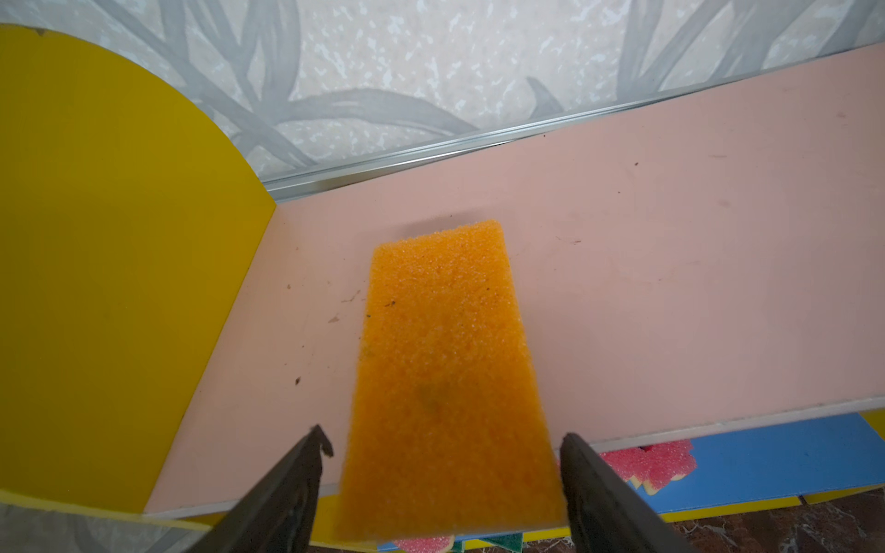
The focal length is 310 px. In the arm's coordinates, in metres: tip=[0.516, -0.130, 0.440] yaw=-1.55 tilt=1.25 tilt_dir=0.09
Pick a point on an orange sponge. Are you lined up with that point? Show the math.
Orange sponge: at (450, 463)
Where the gripper would land if it went straight down: (439, 456)
Gap right in the image ≈ 0.003 m
Gap up in the image ≈ -0.002 m
Image right, in the arm's axes = (cos(yaw), sin(yaw)) = (cos(-1.55), sin(-1.55)) = (0.021, -1.000)
Image up, in the arm's axes = (-sin(yaw), cos(yaw)) = (1.000, 0.021)
Move = gap right × image right + gap up × image up = 0.003 × (0.021, -1.000) + (-0.002) × (1.000, 0.021) = (-0.002, -0.003) m
New position = tip + move = (0.516, -0.130) + (-0.002, -0.003) = (0.514, -0.133) m
Distance to move = √((-0.002)² + (-0.003)²) = 0.004 m
Lined up (within 0.02 m)? 0.004 < 0.02, so yes
